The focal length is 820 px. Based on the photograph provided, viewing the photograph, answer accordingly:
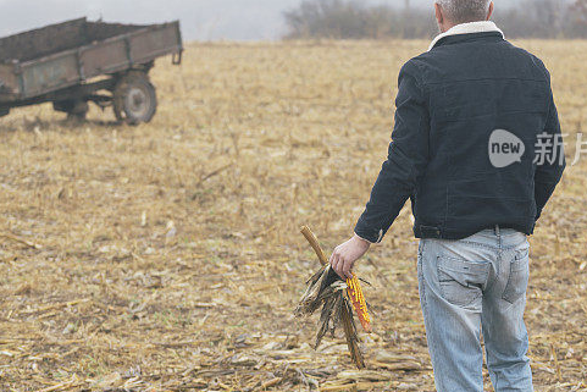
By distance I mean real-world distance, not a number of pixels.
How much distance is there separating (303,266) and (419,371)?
7.96ft

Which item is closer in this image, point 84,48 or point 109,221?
point 109,221

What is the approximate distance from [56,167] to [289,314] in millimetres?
5408

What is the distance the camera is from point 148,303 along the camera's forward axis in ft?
21.3

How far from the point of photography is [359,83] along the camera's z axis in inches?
816

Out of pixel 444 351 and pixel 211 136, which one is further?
pixel 211 136

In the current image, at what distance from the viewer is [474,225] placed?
3151 mm

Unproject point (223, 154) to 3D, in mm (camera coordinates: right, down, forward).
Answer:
(-1007, -601, 11884)

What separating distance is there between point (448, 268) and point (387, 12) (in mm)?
49502

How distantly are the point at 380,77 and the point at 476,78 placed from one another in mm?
18798

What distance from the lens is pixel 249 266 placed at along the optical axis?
7432mm

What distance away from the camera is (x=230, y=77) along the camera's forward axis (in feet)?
71.4

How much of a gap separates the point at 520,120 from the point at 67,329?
3895 mm

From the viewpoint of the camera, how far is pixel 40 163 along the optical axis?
10928 millimetres

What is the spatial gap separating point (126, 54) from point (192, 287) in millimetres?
7937

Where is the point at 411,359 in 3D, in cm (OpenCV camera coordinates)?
(76, 104, 537)

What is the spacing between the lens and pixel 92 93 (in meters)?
14.0

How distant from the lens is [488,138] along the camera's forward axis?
315cm

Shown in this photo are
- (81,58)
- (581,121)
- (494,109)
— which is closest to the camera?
(494,109)

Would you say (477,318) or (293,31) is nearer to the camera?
(477,318)

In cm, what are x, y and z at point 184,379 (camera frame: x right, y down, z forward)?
(-67, 113, 514)

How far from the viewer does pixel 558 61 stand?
25.3 meters

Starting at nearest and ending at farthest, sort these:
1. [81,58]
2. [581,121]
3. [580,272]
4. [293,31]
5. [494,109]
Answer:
[494,109] < [580,272] < [81,58] < [581,121] < [293,31]
